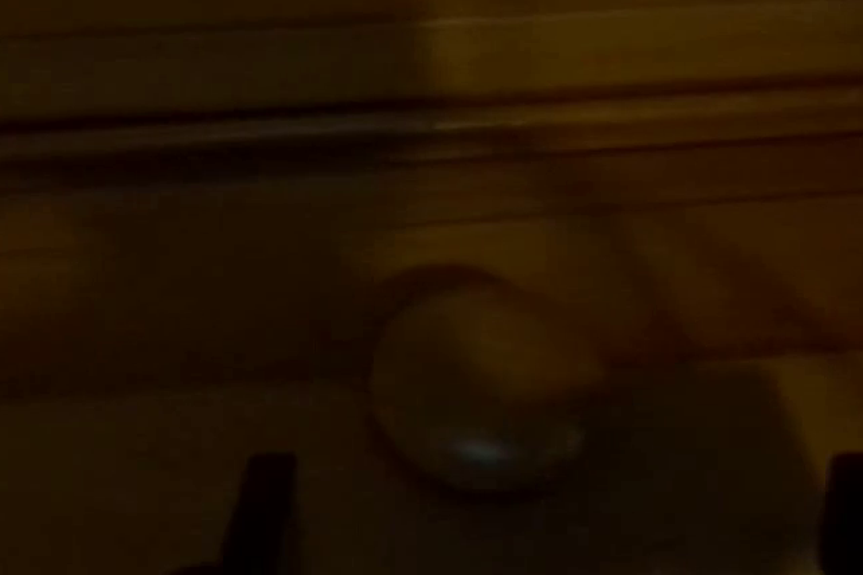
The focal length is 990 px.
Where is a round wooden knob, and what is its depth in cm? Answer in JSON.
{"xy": [481, 384], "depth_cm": 18.8}
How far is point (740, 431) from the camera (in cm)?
19.7
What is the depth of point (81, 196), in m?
0.232
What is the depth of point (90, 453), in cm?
19.1
